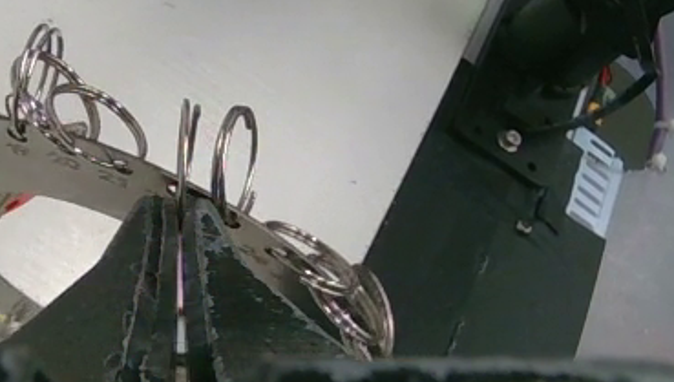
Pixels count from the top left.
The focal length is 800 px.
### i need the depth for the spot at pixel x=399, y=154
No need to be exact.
That's 48 centimeters.

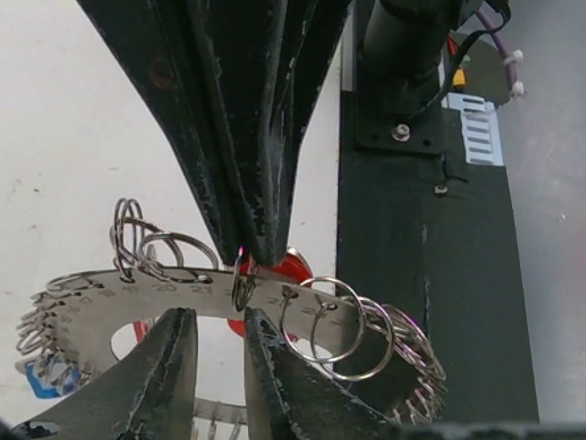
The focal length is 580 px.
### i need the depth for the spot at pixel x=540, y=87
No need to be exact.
That's 51 centimeters.

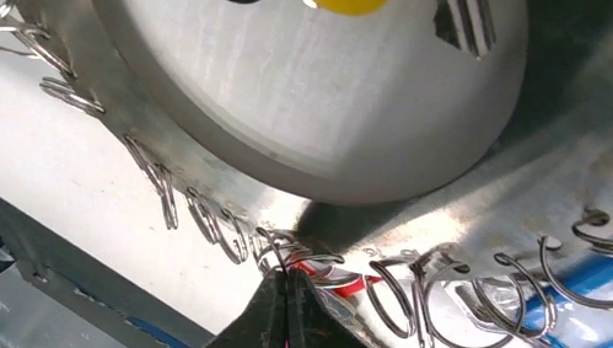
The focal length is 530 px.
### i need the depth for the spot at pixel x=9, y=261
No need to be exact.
That's 33 centimeters.

